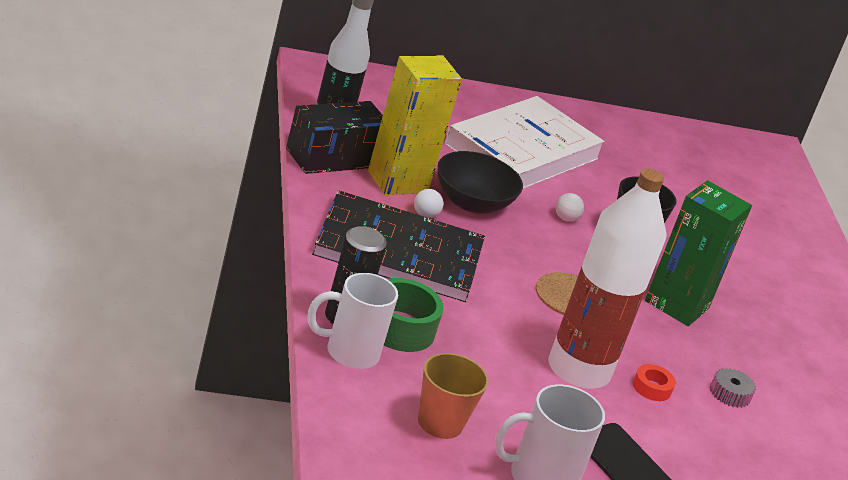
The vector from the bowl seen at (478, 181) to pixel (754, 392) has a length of 0.55 meters.
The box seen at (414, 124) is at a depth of 2.58 meters.
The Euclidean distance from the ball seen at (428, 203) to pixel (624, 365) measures 0.38 meters.
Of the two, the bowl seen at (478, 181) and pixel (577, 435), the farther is the bowl seen at (478, 181).
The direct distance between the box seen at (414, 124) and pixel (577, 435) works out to 0.64 meters.
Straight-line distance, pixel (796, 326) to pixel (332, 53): 0.79 meters.
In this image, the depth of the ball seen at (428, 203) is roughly 2.59 meters.
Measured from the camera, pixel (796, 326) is 2.62 meters away.
